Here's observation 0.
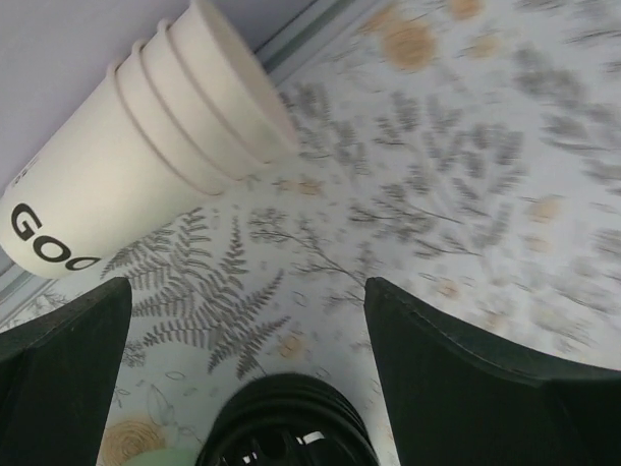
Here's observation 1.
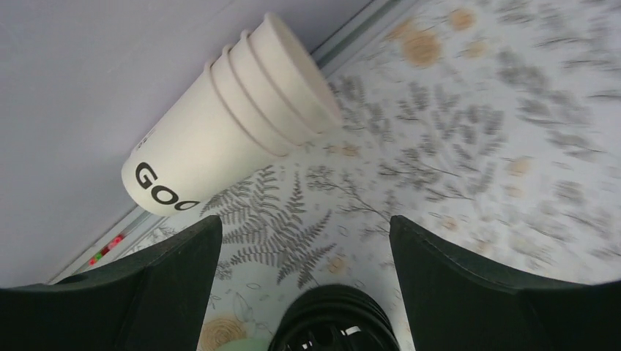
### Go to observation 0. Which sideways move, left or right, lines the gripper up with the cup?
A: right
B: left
B

